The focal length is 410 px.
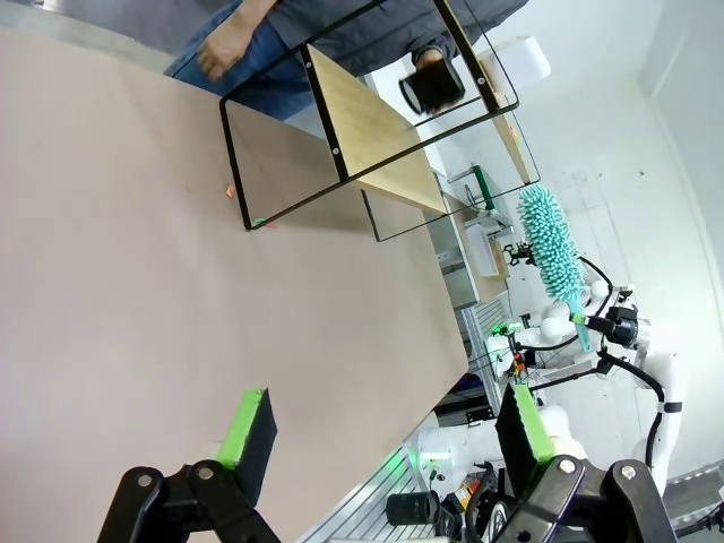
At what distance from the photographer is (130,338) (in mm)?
332

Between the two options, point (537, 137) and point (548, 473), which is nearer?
point (548, 473)

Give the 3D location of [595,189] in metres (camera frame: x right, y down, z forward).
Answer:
(2.143, -0.982, 3.399)

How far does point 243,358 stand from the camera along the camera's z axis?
0.458 m

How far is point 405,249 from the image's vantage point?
109.0 centimetres

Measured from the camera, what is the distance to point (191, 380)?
38.1cm

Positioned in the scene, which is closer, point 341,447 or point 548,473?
point 548,473

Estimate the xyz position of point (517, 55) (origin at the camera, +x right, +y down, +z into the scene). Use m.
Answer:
(0.152, -0.244, 0.354)

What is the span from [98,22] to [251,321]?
1.858 meters

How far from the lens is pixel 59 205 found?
11.55 inches

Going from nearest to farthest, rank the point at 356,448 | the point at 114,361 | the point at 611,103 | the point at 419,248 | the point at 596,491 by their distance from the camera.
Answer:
the point at 596,491
the point at 114,361
the point at 356,448
the point at 419,248
the point at 611,103

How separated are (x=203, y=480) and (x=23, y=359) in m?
0.266

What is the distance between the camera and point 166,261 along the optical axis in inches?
15.66

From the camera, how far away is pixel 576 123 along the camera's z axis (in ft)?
11.288

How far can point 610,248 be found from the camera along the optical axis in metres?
3.353

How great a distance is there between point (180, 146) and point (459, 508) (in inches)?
44.00

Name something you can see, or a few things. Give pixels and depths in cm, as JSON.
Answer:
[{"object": "fluffy teal microfibre duster", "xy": [552, 243], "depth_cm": 82.1}]

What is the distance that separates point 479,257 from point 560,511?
117.34 inches
